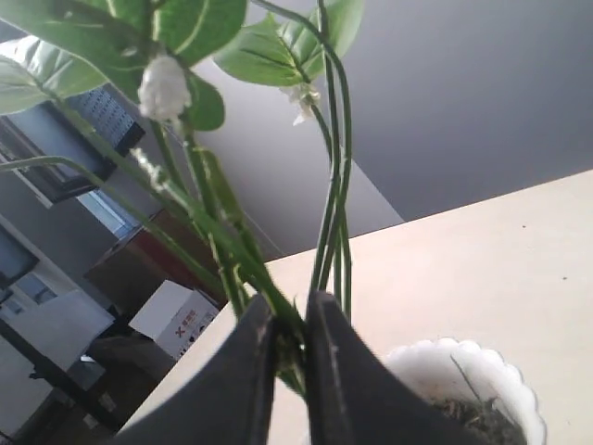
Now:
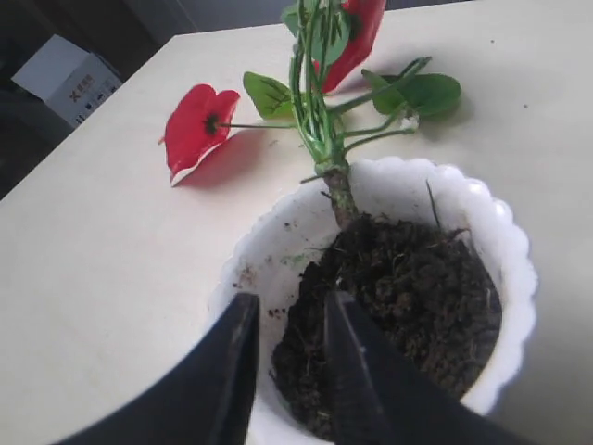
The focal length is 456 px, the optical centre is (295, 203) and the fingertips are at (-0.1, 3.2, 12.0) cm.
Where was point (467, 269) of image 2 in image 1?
[507, 438]
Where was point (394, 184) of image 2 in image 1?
[430, 364]
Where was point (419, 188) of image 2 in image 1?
[450, 365]
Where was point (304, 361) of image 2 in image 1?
out of view
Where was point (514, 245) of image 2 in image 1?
[525, 402]
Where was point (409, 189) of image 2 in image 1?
[443, 368]
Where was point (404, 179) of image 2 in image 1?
[437, 359]
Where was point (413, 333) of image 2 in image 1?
out of view
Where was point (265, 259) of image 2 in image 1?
out of view
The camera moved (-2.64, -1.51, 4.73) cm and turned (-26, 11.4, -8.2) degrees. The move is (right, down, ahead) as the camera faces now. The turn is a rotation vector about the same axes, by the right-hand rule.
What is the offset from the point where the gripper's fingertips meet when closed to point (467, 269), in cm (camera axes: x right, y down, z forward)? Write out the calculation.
Same point in image 1: (507, 438)
Lens distortion: small
With the camera's turn undone = (507, 438) rotated by (26, -11.4, 8.2) degrees = (371, 223)
Shift in x = 371 - 467 = -96 px
Pixels from centre = 371 - 295 = 76 px
Depth = (focal length * move right - pixels from centre * move ahead) / shift = (456 * (-2.64) - 76 * 4.73) / (-96) = (-1203.84 - 359.48) / (-96) = -1563.32 / (-96) = 16.3 cm
Right of the camera = (x - centre x) * depth / focal length = (467 - 295) * 16.3 / 456 = 6.1 cm
Down from the camera = (y - centre y) * depth / focal length = (269 - 203) * 16.3 / 456 = 2.4 cm
Offset = (right, down, depth) - fingertips = (6.1, 2.4, 16.3) - (-0.1, 3.2, 12.0) = (6.2, -0.8, 4.3) cm
If I closed now, would that point be between the fingertips? no
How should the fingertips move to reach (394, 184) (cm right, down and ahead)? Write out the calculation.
Same point in image 1: (430, 364)
Lens distortion: small
With the camera's turn undone = (430, 364) rotated by (26, -11.4, 8.2) degrees = (322, 159)
Shift in x = 322 - 394 = -72 px
Pixels from centre = 322 - 295 = 27 px
Depth = (focal length * move right - pixels from centre * move ahead) / shift = (456 * (-2.64) - 27 * 4.73) / (-72) = (-1203.84 - 127.71) / (-72) = -1331.55 / (-72) = 18.5 cm
Right of the camera = (x - centre x) * depth / focal length = (394 - 295) * 18.5 / 456 = 4.0 cm
Down from the camera = (y - centre y) * depth / focal length = (184 - 203) * 18.5 / 456 = -0.8 cm
Offset = (right, down, depth) - fingertips = (4.0, -0.8, 18.5) - (-0.1, 3.2, 12.0) = (4.1, -4.0, 6.5) cm
If I closed now, would that point be between the fingertips? no
